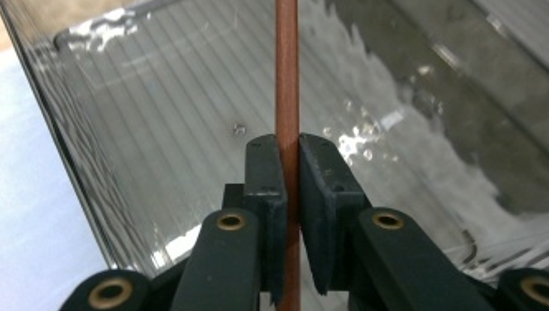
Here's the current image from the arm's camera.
Is the spot at pixel (x=391, y=113) at a shallower depth than the spot at pixel (x=281, y=210)?
A) No B) Yes
A)
So how far away from us is the spot at pixel (x=364, y=139) in this picture?
A) 5.8 centimeters B) 9.0 centimeters C) 14.0 centimeters D) 21.9 centimeters
D)
I'd like to know the distance between the spot at pixel (x=364, y=139) and the spot at pixel (x=267, y=230).
A) 15.5 centimeters B) 8.3 centimeters
A)
What's the camera depth reading for the spot at pixel (x=154, y=225)?
A) 7.2 centimeters B) 11.7 centimeters C) 19.0 centimeters
C)
The spot at pixel (x=267, y=230) is it farther from camera than the spot at pixel (x=161, y=268)?
A) Yes B) No
B)
